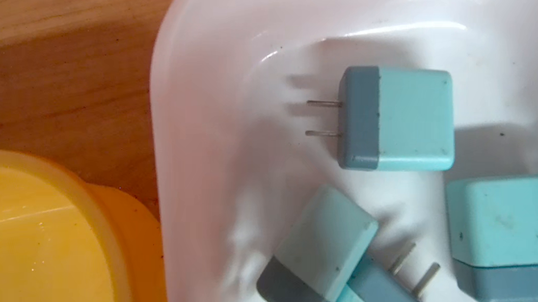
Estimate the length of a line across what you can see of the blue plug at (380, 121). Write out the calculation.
Physical size ≈ 4.0 cm
Edge pixels: (379, 170), (382, 67)
Size in the image = √((382 - 379)² + (170 - 67)²) = 103 px
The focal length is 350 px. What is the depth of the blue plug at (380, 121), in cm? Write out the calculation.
Depth = focal length · physical size / size in the image = 350 · 4.0 / 103 = 13.6 cm
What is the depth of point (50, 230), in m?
0.169
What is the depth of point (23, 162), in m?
0.109
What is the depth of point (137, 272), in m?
0.107
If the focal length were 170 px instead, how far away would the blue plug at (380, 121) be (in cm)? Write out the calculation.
Depth = focal length · physical size / size in the image = 170 · 4.0 / 103 = 6.6 cm
